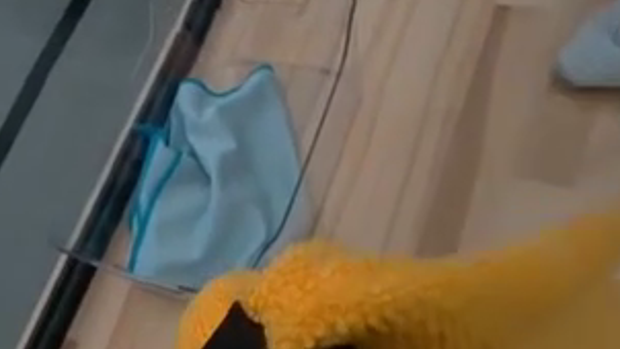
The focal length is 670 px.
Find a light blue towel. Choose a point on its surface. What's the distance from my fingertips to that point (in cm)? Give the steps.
Where the fingertips would meet: at (277, 344), depth: about 11.0 cm
Light blue towel: at (218, 214), depth: about 50.8 cm
Ahead = object depth - fingertip depth = 50.8 - 11.0 = 39.8 cm
Right of the fingertips: about -0.8 cm
Down from the fingertips: about -3.0 cm
Distance = sqrt(ahead^2 + right^2 + down^2) = sqrt(39.8^2 + (-0.8)^2 + (-3.0)^2) = 39.9 cm
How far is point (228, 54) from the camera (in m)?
0.623
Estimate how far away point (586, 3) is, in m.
0.521
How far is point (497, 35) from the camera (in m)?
0.536
